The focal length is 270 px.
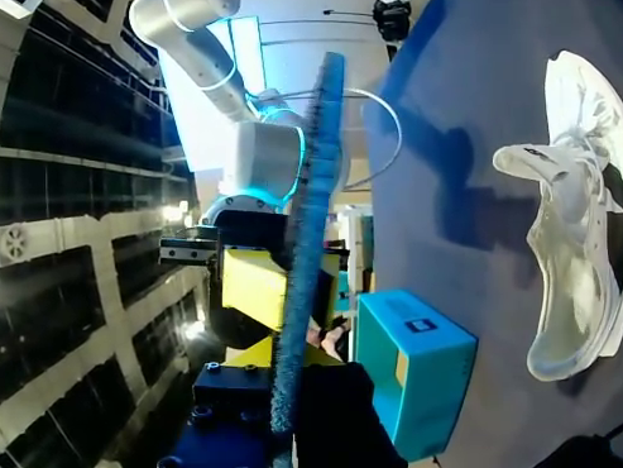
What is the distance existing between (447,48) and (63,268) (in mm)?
4293

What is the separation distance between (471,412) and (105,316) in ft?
14.99

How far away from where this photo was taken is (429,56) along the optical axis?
1.402 ft

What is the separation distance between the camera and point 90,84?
2.75 m

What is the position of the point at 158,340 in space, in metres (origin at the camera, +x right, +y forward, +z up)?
(-2.929, 4.286, -2.101)

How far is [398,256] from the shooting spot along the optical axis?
2.527 feet

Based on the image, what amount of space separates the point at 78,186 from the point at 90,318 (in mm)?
2003

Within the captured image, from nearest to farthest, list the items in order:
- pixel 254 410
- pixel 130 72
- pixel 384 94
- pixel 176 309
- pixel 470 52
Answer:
pixel 254 410, pixel 470 52, pixel 384 94, pixel 130 72, pixel 176 309

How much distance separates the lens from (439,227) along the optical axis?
522 millimetres

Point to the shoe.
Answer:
[579, 216]

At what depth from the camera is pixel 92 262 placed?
304.3cm

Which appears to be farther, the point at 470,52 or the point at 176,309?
the point at 176,309

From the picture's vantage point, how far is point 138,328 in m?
3.82

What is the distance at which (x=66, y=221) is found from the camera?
2.58 m

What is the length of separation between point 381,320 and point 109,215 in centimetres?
453.9

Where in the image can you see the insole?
(307, 242)

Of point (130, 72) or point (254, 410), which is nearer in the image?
point (254, 410)

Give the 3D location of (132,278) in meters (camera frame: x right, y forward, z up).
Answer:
(-3.128, 3.885, -0.797)

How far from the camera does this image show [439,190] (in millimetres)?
511
